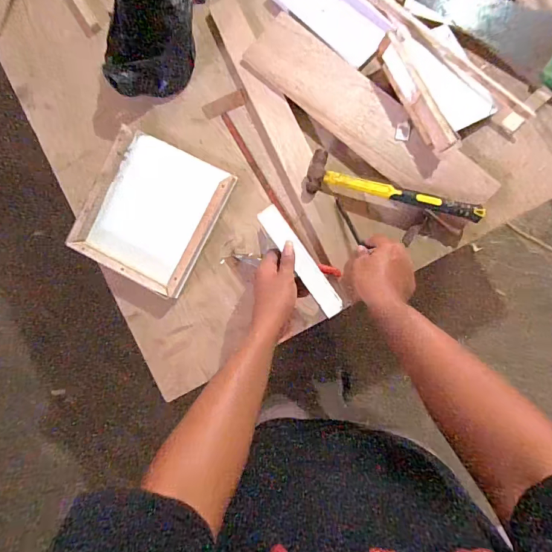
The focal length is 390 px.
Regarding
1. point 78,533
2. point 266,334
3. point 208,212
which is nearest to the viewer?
point 78,533

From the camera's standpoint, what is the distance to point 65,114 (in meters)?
0.676

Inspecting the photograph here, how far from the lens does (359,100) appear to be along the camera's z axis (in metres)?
0.652

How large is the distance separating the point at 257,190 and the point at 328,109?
186 millimetres

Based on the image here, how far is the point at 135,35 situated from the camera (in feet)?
1.917

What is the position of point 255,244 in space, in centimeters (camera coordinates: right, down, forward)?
(-3.7, -5.8, 68.2)

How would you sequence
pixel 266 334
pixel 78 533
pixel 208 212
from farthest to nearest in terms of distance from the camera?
1. pixel 208 212
2. pixel 266 334
3. pixel 78 533

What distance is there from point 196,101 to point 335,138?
0.846ft

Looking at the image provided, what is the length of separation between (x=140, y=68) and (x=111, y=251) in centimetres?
31.1

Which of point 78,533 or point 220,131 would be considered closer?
point 78,533

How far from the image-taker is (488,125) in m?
0.653

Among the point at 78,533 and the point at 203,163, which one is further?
the point at 203,163

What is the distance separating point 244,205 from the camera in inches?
26.89

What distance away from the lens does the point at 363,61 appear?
0.650 meters

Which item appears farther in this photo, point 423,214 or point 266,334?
point 423,214

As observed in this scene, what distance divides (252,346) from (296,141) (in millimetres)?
365

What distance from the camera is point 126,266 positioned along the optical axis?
2.103ft

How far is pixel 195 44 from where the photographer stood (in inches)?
26.43

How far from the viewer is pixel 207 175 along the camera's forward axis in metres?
0.687

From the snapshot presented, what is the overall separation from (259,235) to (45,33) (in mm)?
553

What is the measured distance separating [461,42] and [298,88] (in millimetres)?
294

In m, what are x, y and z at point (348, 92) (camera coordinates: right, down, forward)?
(0.123, -0.320, 0.654)

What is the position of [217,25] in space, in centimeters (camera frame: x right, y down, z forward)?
(-10.7, -45.6, 66.4)
